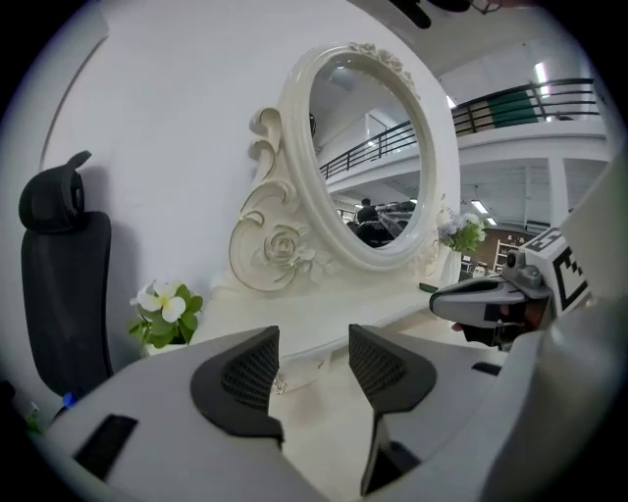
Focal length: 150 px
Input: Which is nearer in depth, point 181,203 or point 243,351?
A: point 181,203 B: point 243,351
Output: B
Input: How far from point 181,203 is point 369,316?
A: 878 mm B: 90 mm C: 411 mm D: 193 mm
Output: C
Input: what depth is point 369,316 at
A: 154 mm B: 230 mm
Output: B
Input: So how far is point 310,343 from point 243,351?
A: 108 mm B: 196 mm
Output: A
